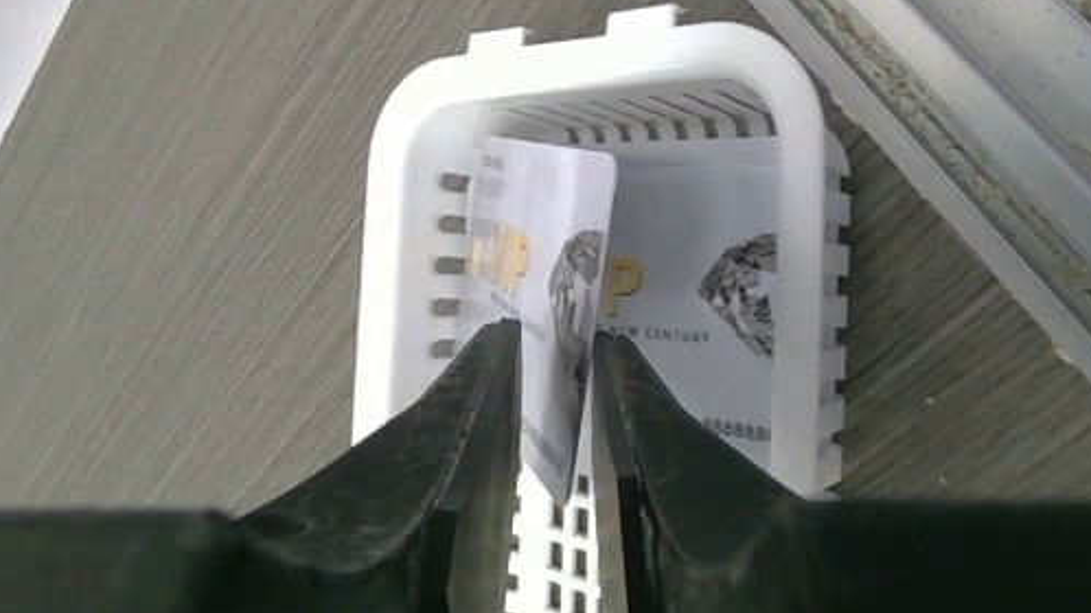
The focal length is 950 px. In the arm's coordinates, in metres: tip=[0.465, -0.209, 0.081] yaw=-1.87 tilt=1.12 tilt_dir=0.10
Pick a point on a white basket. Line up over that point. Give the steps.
White basket: pixel (653, 82)
Spot straight below the gripper: (695, 327)
Error right in the image ≈ 0.004 m
Error up in the image ≈ 0.045 m
Image right, in the arm's axes = (cos(yaw), sin(yaw)) = (cos(-1.87), sin(-1.87)) = (-0.295, -0.956)
Image up, in the arm's axes = (-sin(yaw), cos(yaw)) = (0.956, -0.295)
Move = error right * image right + error up * image up = 0.004 * (-0.295, -0.956) + 0.045 * (0.956, -0.295) = (0.042, -0.017) m
Target = tip + move = (0.465, -0.209) + (0.042, -0.017) = (0.507, -0.226) m
Distance to move = sqrt(0.042^2 + (-0.017)^2) = 0.045 m
Lined up before moving (within 0.02 m)? 0.045 >= 0.02, so no
